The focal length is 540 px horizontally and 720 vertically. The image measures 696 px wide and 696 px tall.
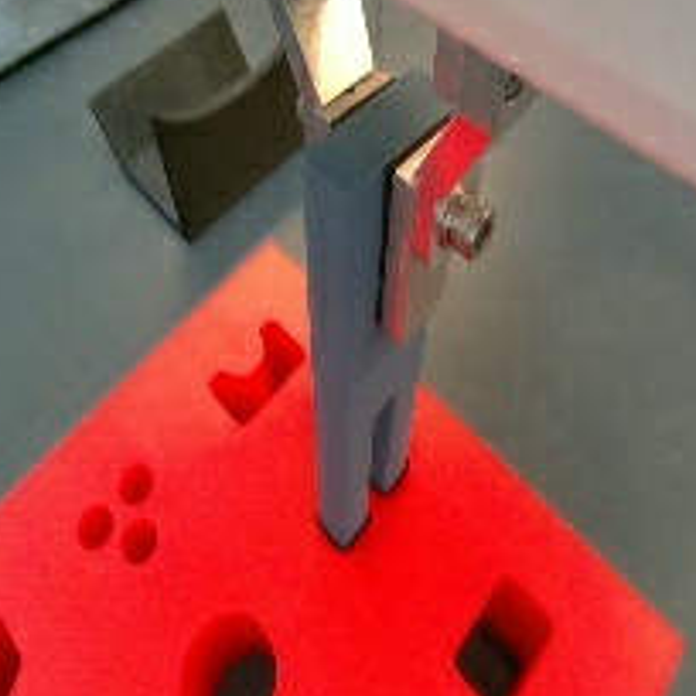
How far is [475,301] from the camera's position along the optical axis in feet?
1.08

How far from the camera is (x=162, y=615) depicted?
0.20 metres

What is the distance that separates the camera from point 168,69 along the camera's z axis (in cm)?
39.8

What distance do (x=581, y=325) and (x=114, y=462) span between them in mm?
260

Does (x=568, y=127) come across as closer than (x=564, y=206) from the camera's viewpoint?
No

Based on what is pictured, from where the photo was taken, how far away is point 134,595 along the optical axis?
0.20 metres

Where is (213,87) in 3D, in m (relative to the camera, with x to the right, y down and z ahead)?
(-0.103, -0.150, 0.417)

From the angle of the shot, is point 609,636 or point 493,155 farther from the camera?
point 493,155

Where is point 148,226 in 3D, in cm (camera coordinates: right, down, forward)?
(-13.6, -6.2, 36.6)

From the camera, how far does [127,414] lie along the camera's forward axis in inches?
9.43

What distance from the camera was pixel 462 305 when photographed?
327 mm

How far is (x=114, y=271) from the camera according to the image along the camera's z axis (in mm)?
348

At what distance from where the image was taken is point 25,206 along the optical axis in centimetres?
37.9

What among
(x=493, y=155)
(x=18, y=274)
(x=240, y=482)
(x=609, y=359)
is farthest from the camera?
(x=493, y=155)

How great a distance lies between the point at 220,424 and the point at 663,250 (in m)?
0.29

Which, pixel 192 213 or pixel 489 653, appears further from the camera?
pixel 192 213

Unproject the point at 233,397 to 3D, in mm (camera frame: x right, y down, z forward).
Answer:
(-55, 18, 257)

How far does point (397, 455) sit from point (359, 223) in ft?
0.32

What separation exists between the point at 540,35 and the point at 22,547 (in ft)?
0.75

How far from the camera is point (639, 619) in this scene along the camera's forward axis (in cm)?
19.3

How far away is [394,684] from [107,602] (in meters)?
0.11

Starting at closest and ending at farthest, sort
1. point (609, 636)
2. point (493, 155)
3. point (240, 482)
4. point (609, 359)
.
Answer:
point (609, 636)
point (240, 482)
point (609, 359)
point (493, 155)

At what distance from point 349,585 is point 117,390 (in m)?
0.13
